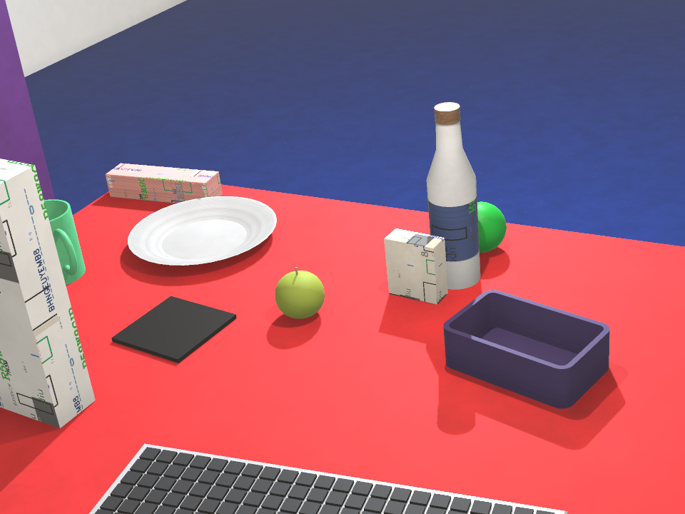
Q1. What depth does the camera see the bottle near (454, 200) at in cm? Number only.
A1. 129

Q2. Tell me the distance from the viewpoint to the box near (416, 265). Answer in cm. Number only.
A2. 131

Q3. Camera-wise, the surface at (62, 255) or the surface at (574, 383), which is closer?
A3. surface at (574, 383)

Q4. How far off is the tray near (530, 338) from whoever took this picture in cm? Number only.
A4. 123

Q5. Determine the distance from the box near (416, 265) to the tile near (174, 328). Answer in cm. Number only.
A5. 31

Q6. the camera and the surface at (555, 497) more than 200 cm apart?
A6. no

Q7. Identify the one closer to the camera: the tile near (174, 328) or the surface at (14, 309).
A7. surface at (14, 309)

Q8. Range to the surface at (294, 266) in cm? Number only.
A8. 144

